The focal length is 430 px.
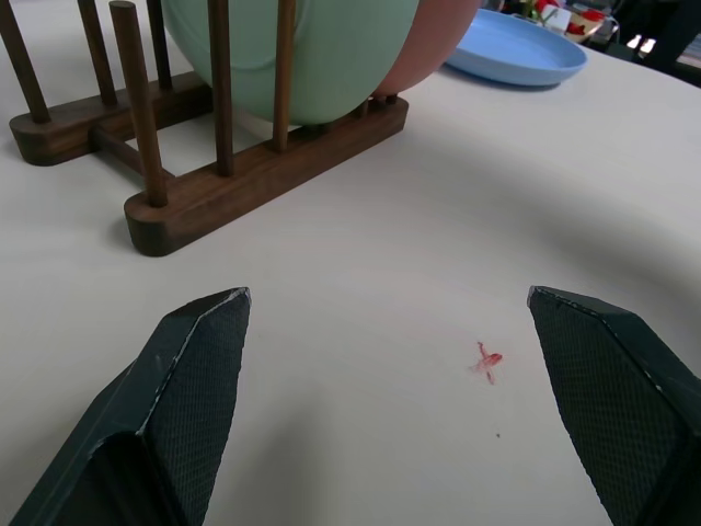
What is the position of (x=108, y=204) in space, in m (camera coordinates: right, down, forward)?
(-0.117, -0.029, 0.206)

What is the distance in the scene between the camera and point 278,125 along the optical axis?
22.1 cm

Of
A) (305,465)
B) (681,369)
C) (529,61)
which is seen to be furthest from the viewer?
(529,61)

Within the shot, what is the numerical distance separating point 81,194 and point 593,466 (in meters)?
0.23

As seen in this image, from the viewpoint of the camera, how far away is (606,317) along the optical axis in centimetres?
7.6

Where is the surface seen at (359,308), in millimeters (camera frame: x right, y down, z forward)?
(4, 18, 182)

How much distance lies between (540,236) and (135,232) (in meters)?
0.21

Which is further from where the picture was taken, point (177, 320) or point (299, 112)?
point (299, 112)

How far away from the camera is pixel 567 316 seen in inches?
3.40

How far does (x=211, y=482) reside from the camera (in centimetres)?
7.6

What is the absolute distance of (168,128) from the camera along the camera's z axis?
26.7 centimetres

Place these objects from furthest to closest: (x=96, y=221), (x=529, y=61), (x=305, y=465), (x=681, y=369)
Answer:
(x=529, y=61) → (x=96, y=221) → (x=305, y=465) → (x=681, y=369)

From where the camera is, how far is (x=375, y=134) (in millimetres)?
286

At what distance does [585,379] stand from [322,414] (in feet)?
0.28

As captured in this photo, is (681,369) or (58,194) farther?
(58,194)

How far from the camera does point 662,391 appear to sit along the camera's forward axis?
0.200 ft

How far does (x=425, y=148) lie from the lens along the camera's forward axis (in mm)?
299

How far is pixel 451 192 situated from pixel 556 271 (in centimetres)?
7.7

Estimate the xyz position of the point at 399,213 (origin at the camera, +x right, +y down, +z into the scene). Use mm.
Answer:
(26, -29, 239)

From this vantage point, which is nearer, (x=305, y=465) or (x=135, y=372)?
(x=135, y=372)

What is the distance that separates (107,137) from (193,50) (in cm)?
6.9

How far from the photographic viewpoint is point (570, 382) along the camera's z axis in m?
0.09

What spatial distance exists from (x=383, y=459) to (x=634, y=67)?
0.61 m
